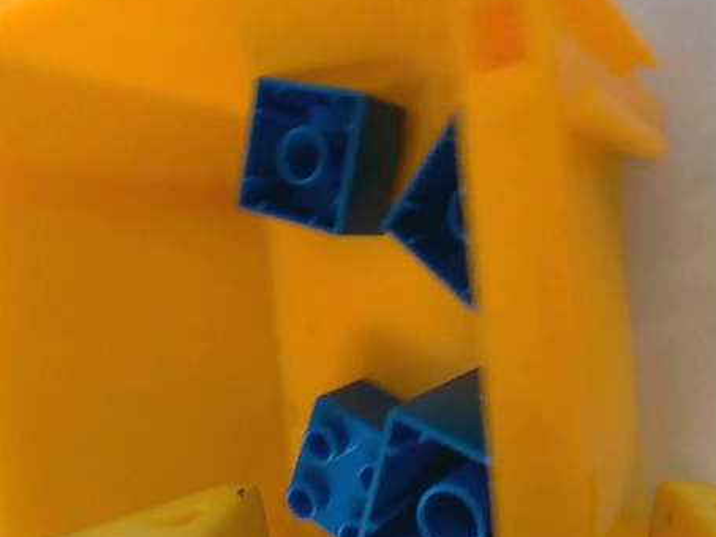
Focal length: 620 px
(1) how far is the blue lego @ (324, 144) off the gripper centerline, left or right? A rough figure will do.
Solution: 0.03 metres to the left
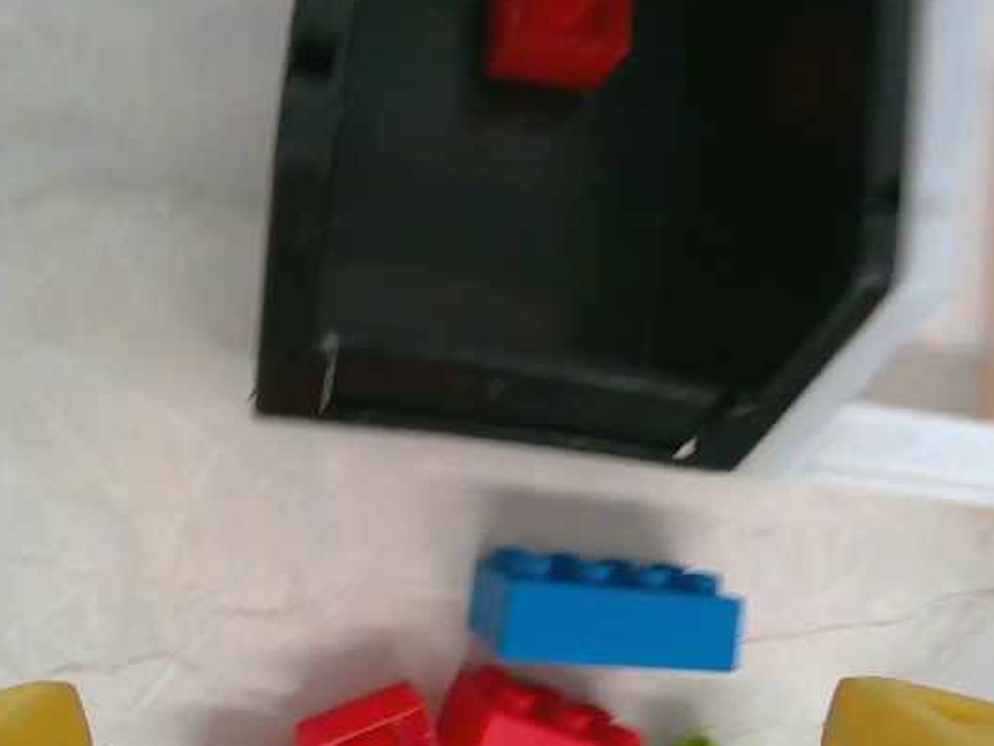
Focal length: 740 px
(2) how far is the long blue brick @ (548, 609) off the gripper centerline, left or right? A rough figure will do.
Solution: 0.02 metres to the right
